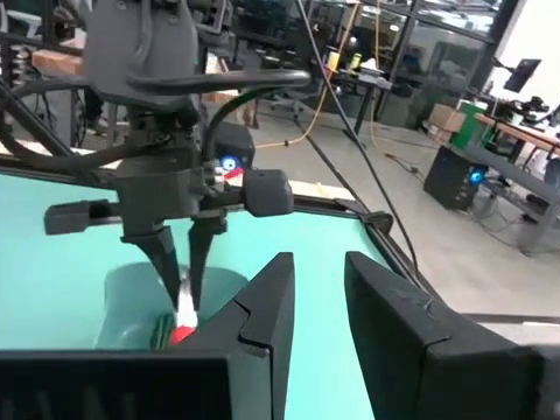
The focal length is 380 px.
Q: What's the distance from my viewpoint to the bin @ (137, 306)? Round it. Answer in a sentence.
A: The distance between the lens and the bin @ (137, 306) is 0.4 meters.
Q: Give the 3D distance separating the surface at (383, 201) and the surface at (452, 312). Round it. Answer in a sentence.
A: The direct distance between the surface at (383, 201) and the surface at (452, 312) works out to 3.0 meters.
Q: How far off is the surface at (392, 195) from whoever took this picture? Round it. Answer in a sentence.
A: In camera coordinates, the surface at (392, 195) has a depth of 3.2 meters.
Q: Which has the larger depth value, the surface at (146, 162) or the surface at (452, 312)? Answer in a sentence.
A: Between the surface at (452, 312) and the surface at (146, 162), the one that lies farther from the camera is the surface at (146, 162).
Q: Now find how far the bin @ (137, 306) is from the surface at (442, 112). Round it. Answer in a sentence.
A: Measured in 3D, the distance from the surface at (442, 112) to the bin @ (137, 306) is 5.3 meters.
Q: Does the camera see the surface at (442, 112) at a greater distance than the surface at (383, 201)? Answer yes or no.
A: Yes
Q: Is the surface at (12, 207) more in the foreground than the surface at (537, 327)? Answer yes or no.
A: Yes
